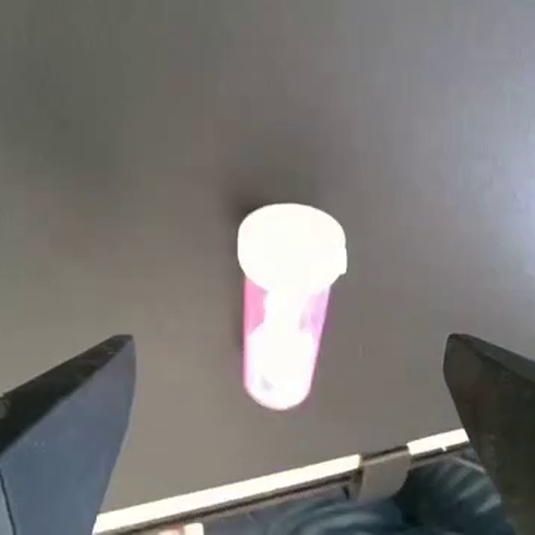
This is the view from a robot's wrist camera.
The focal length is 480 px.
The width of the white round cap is 1 in.
